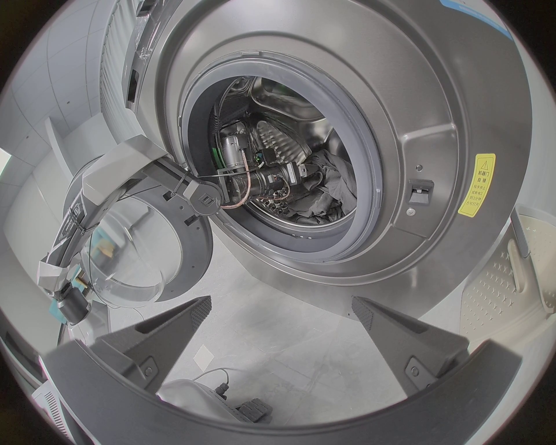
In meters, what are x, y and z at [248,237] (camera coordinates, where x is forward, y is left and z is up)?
(0.350, 0.068, -0.036)

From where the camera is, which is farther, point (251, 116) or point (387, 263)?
point (251, 116)

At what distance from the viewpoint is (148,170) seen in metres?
0.174

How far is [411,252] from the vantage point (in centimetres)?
13.2

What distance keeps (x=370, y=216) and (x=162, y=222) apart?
15.68 inches

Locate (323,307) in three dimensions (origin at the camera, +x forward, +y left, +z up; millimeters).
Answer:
(436, -147, -274)

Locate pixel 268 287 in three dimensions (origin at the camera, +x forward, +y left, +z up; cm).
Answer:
(61.1, 4.1, -27.8)

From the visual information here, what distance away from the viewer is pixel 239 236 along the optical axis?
1.285ft

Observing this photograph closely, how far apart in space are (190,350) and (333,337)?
598mm

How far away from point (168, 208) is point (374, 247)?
1.282 feet

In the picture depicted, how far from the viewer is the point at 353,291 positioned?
257mm

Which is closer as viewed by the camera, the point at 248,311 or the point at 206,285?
the point at 248,311

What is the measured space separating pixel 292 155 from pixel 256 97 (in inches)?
8.55

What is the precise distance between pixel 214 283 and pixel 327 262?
69.1 cm

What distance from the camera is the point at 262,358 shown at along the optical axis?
1.304ft

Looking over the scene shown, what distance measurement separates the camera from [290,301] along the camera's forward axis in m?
0.532

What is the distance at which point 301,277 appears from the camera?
1.109 ft

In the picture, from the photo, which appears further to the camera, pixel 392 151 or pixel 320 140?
pixel 320 140

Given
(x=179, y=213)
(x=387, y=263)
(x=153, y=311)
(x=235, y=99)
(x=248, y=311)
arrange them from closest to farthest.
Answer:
(x=387, y=263) < (x=179, y=213) < (x=235, y=99) < (x=248, y=311) < (x=153, y=311)

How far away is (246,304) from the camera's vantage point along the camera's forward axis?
1.918ft

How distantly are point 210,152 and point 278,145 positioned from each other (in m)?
0.247

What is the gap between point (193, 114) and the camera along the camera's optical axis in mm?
166

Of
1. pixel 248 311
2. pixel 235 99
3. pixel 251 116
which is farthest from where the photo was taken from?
pixel 248 311
